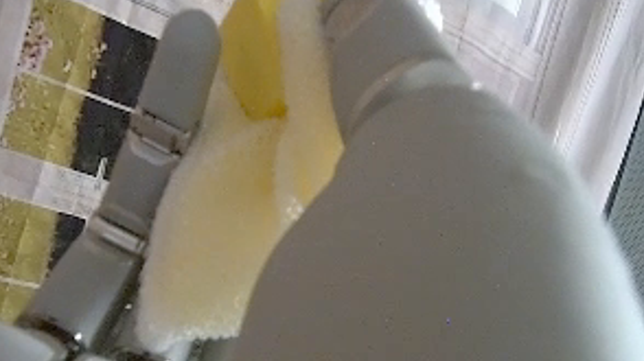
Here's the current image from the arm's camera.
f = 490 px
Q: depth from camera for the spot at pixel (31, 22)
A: The camera depth at the spot at pixel (31, 22) is 47.6 cm.
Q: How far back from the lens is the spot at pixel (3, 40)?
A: The photo places the spot at pixel (3, 40) at a depth of 46.5 cm.
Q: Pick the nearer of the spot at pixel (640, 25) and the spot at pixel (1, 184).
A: Between the spot at pixel (640, 25) and the spot at pixel (1, 184), the one that comes first in depth is the spot at pixel (1, 184).
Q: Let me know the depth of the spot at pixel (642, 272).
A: Relative to the camera, the spot at pixel (642, 272) sits at a depth of 137.9 cm.
